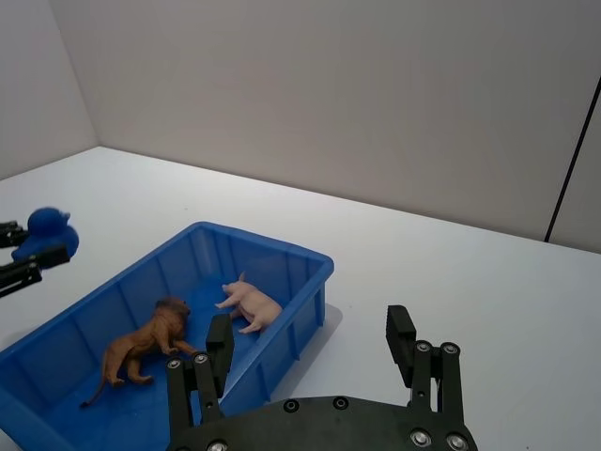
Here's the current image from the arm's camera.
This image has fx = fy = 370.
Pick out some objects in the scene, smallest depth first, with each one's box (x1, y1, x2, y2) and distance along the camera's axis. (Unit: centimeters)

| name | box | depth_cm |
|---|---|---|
| blue plastic bin | [0, 223, 333, 451] | 30.1 |
| brown lion figurine | [80, 297, 196, 408] | 33.5 |
| pink pig figurine | [215, 272, 282, 334] | 35.7 |

